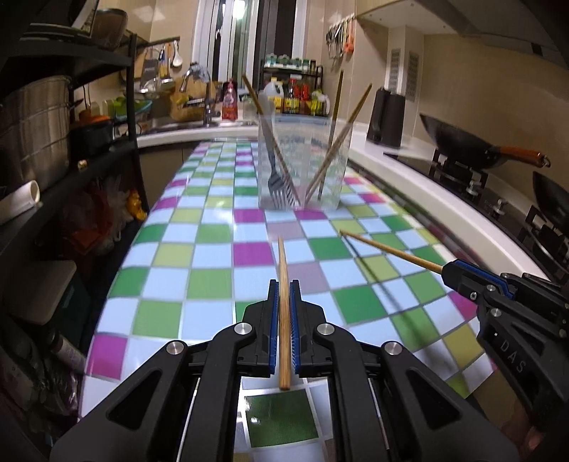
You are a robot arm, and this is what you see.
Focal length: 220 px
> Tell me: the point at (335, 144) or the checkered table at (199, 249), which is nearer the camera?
checkered table at (199, 249)
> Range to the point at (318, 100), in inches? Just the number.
44.6
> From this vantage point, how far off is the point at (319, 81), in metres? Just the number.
1.206
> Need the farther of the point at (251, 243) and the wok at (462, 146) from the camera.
wok at (462, 146)
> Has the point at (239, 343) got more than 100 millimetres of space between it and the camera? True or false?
False
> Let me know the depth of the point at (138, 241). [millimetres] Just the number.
260
